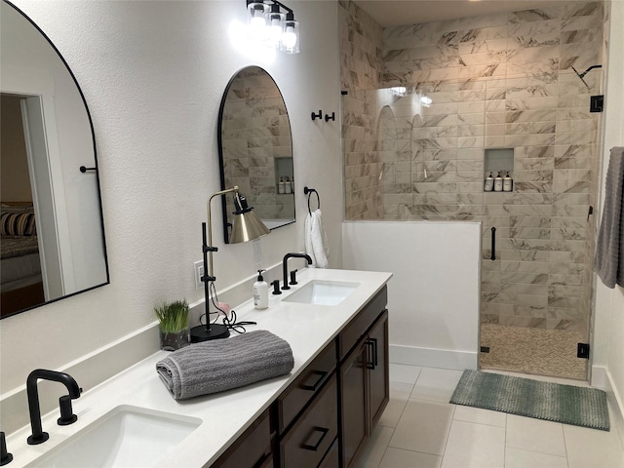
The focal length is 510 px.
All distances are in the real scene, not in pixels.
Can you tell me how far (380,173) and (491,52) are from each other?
1.64 m

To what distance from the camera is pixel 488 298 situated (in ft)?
13.5

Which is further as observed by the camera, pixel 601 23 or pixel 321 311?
pixel 601 23

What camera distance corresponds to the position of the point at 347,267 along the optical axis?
377cm

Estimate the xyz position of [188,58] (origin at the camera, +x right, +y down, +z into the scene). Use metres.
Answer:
(-0.48, -0.68, 1.96)

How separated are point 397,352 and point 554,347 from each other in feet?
4.03

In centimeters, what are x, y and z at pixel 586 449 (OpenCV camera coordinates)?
(138, 108, 254)

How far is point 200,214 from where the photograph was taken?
206 cm

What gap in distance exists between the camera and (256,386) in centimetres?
147

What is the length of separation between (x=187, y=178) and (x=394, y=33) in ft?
10.9

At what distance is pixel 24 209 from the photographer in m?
1.31

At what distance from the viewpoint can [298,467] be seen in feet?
5.44

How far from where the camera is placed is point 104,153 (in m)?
1.58

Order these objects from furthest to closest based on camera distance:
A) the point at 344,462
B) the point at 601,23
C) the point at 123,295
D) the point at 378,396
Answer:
the point at 601,23 → the point at 378,396 → the point at 344,462 → the point at 123,295

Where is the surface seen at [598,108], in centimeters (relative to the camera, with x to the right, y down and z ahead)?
(171, -75, 302)

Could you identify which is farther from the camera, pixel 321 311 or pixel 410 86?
pixel 410 86

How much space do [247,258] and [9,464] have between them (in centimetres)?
140

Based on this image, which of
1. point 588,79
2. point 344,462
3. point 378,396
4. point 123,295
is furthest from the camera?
point 588,79

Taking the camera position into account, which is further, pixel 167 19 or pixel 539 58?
pixel 539 58

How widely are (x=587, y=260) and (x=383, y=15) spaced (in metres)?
2.49

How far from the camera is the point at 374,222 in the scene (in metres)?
3.64

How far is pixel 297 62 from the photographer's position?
2959 mm

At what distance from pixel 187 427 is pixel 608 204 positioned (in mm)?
2329
